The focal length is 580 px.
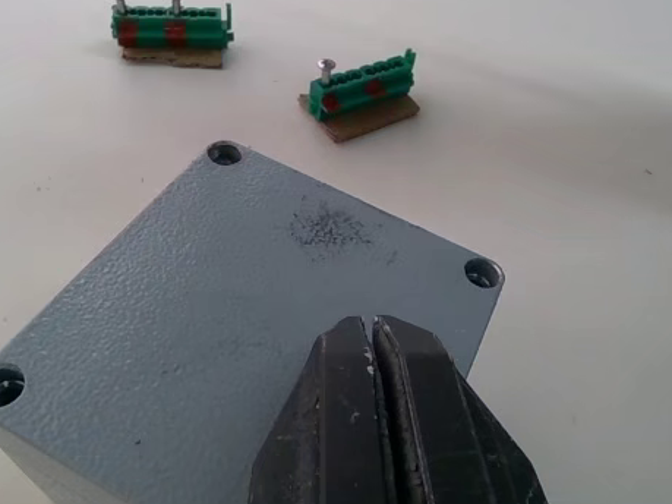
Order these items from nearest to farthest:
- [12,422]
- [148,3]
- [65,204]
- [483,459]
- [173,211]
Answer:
1. [483,459]
2. [12,422]
3. [173,211]
4. [65,204]
5. [148,3]

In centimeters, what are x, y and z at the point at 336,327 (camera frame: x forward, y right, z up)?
(9.5, 0.0, -1.3)

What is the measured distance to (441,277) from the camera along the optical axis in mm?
119

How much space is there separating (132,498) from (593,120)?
24.7 centimetres

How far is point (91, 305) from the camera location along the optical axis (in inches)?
3.92

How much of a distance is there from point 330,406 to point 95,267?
0.057 m

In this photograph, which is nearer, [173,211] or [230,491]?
[230,491]

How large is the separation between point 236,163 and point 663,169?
0.645ft

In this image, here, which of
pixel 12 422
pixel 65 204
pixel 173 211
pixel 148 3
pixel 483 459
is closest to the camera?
pixel 483 459

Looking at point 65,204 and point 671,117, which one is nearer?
point 65,204

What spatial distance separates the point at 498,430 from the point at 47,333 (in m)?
0.074

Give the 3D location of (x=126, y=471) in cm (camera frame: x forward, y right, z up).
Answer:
(8.3, -3.1, -3.3)

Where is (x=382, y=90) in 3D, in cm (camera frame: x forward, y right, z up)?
(23.0, 1.8, 6.3)

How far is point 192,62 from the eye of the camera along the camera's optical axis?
23.8 centimetres

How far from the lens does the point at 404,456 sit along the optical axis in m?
0.065

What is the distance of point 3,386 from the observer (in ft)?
0.301

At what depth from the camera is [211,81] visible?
0.773 ft

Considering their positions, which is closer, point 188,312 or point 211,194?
point 188,312

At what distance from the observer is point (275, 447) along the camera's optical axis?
0.235 ft

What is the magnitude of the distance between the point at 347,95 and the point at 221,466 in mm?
166

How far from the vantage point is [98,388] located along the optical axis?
9.0 cm

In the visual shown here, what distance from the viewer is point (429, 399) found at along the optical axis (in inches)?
2.74

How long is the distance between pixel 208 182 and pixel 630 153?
0.198 meters
